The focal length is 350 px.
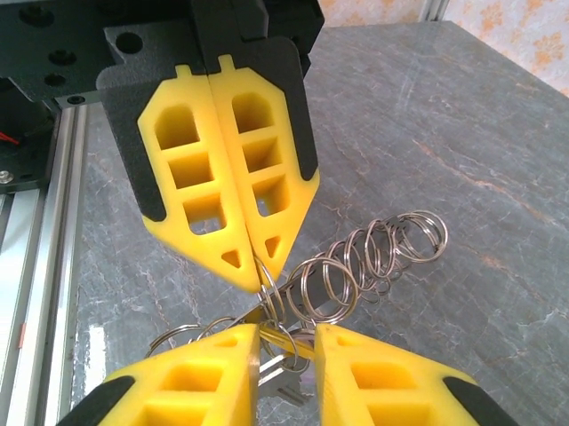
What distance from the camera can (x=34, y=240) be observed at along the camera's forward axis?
30.9 cm

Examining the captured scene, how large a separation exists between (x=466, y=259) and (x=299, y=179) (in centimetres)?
28.2

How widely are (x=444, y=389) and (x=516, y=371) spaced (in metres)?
0.26

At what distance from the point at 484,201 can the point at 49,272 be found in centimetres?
43.1

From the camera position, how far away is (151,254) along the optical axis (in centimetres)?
30.7

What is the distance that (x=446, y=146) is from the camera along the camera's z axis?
441 millimetres

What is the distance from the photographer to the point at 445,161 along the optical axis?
1.382 ft

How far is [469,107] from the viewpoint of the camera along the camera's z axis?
50.8 centimetres

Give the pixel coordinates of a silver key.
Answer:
[284, 390]

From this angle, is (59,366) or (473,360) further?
(473,360)

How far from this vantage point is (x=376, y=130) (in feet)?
1.49

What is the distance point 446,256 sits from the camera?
326mm

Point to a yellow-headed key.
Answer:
[298, 342]

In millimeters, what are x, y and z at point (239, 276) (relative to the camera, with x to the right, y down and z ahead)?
(-14, 19, 100)

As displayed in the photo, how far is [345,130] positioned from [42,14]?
1.286 feet

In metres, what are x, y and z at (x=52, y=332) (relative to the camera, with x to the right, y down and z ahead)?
(-0.177, 0.092, 0.258)

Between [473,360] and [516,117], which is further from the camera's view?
[516,117]

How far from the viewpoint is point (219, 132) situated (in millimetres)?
92
